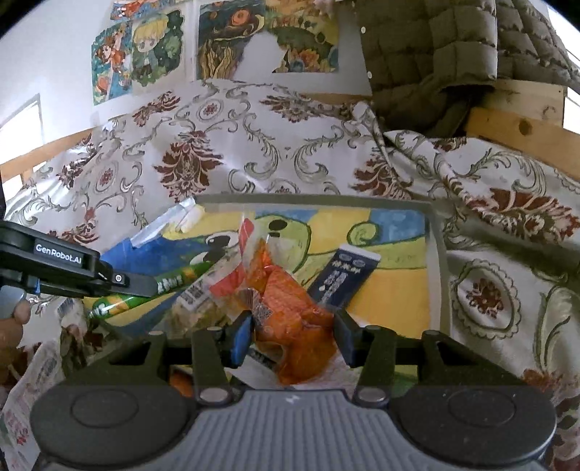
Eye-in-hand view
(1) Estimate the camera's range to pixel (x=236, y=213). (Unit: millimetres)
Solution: 376 mm.
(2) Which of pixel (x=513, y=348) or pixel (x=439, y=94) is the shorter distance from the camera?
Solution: Pixel (x=513, y=348).
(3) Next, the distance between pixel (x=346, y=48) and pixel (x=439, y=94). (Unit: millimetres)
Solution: 541 mm.
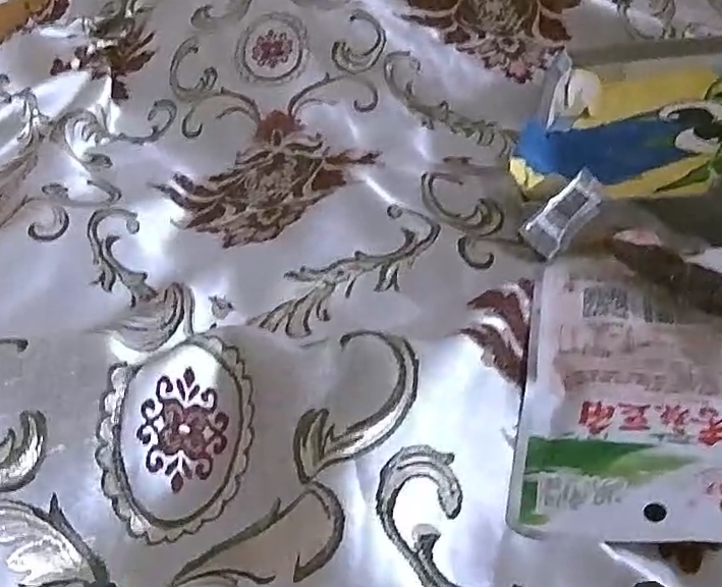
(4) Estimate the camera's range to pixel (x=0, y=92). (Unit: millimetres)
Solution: 667 mm.
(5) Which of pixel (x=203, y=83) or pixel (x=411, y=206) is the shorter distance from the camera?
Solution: Pixel (x=411, y=206).
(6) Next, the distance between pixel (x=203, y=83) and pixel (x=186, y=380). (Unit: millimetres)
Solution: 415 mm.
